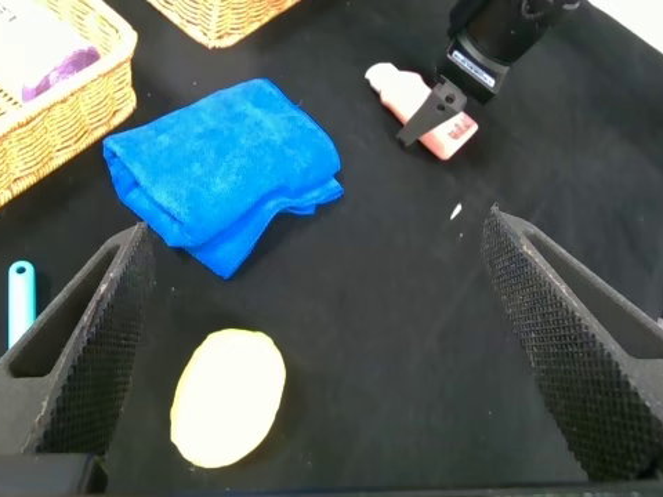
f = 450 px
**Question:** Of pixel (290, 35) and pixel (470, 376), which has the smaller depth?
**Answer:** pixel (470, 376)

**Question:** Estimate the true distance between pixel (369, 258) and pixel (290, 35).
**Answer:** 0.26 m

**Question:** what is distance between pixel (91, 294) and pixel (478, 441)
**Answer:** 0.31 m

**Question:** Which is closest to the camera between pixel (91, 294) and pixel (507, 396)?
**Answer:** pixel (91, 294)

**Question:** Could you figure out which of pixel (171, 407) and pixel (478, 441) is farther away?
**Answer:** pixel (478, 441)

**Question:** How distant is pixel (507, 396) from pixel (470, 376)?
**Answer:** 0.03 m

